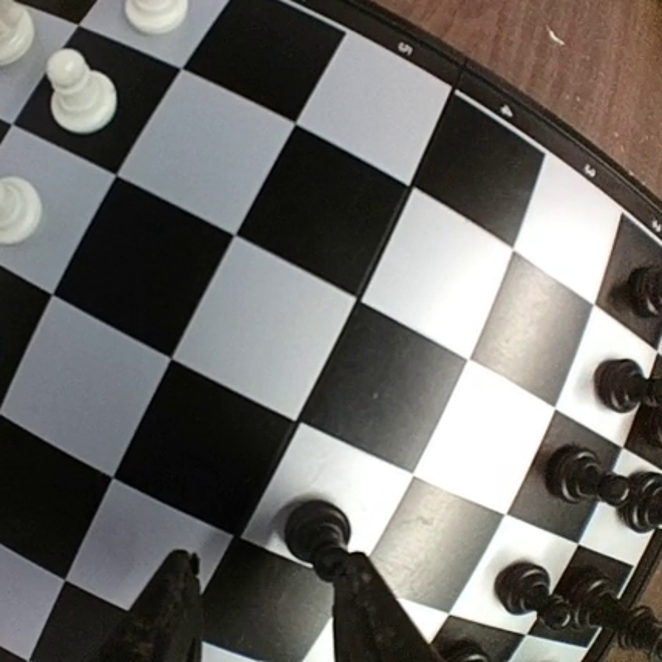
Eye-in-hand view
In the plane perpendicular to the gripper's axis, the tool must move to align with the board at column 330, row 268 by 1.4 cm to the right and 4.5 cm up.
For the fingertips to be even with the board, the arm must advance 5.0 cm.
